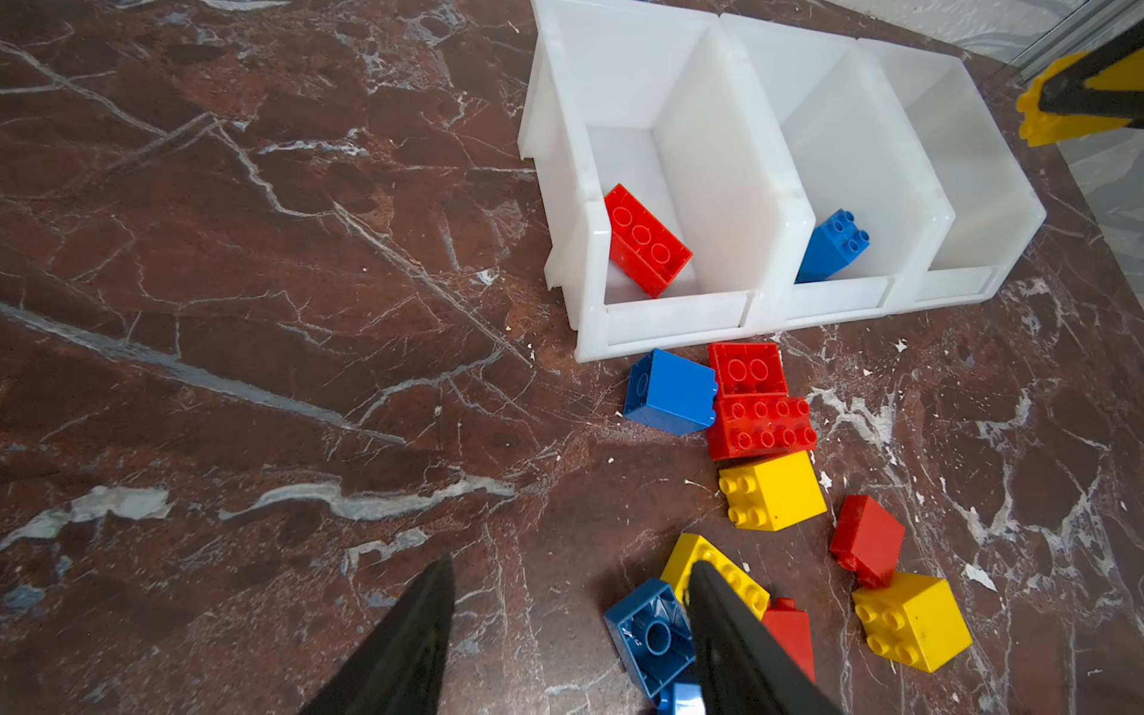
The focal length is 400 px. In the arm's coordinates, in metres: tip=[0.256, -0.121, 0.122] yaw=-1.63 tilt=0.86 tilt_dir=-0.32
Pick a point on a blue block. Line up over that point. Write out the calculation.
Blue block: pixel (673, 388)
Spot straight below the gripper: (498, 551)
Offset right in the picture ≈ 0.086 m
Offset up in the picture ≈ 0.075 m
Picture right, in the arm's axes = (cos(yaw), sin(yaw)) = (cos(-1.63), sin(-1.63)) = (-0.059, -0.998)
Picture up, in the arm's axes = (-sin(yaw), cos(yaw)) = (0.998, -0.059)
Move = offset right * picture right + offset up * picture up = 0.086 * (-0.059, -0.998) + 0.075 * (0.998, -0.059) = (0.070, -0.090) m
Target = tip + move = (0.256, -0.121) + (0.070, -0.090) = (0.326, -0.211) m
Length of the move = sqrt(0.070^2 + (-0.090)^2) = 0.114 m
Lined up to begin with (within 0.02 m)? 0.114 >= 0.02, so no
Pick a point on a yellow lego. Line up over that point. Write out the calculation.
Yellow lego: pixel (911, 614)
Spot straight below the gripper: (498, 551)
Offset right in the picture ≈ 0.219 m
Offset up in the picture ≈ -0.033 m
Picture right, in the arm's axes = (cos(yaw), sin(yaw)) = (cos(-1.63), sin(-1.63)) = (-0.059, -0.998)
Picture up, in the arm's axes = (-sin(yaw), cos(yaw)) = (0.998, -0.059)
Move = offset right * picture right + offset up * picture up = 0.219 * (-0.059, -0.998) + (-0.033) * (0.998, -0.059) = (-0.046, -0.217) m
Target = tip + move = (0.256, -0.121) + (-0.046, -0.217) = (0.210, -0.338) m
Length of the move = sqrt((-0.046)^2 + (-0.217)^2) = 0.222 m
Lined up to begin with (within 0.02 m)? 0.222 >= 0.02, so no
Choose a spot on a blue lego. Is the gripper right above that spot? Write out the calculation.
Blue lego: pixel (840, 242)
Spot straight below the gripper: (498, 551)
Offset right in the picture ≈ 0.218 m
Offset up in the picture ≈ 0.178 m
Picture right, in the arm's axes = (cos(yaw), sin(yaw)) = (cos(-1.63), sin(-1.63)) = (-0.059, -0.998)
Picture up, in the arm's axes = (-sin(yaw), cos(yaw)) = (0.998, -0.059)
Move = offset right * picture right + offset up * picture up = 0.218 * (-0.059, -0.998) + 0.178 * (0.998, -0.059) = (0.165, -0.228) m
Target = tip + move = (0.256, -0.121) + (0.165, -0.228) = (0.421, -0.349) m
Length of the move = sqrt(0.165^2 + (-0.228)^2) = 0.281 m
Lined up (within 0.02 m)? 0.281 >= 0.02, so no
